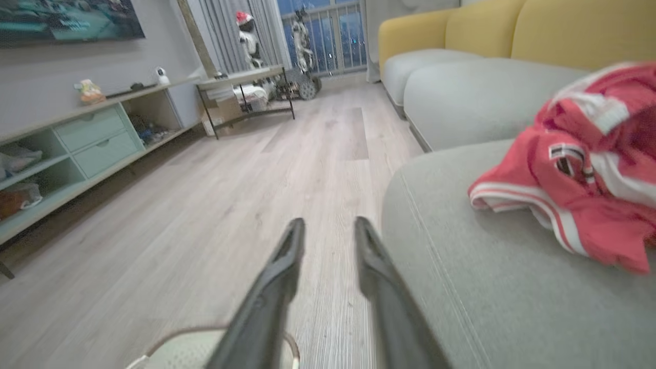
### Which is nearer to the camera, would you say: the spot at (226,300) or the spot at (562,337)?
spot at (562,337)

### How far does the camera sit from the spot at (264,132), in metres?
2.154

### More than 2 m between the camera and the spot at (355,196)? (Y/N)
N

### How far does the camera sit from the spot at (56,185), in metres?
1.350

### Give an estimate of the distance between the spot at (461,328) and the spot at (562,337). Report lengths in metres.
0.074

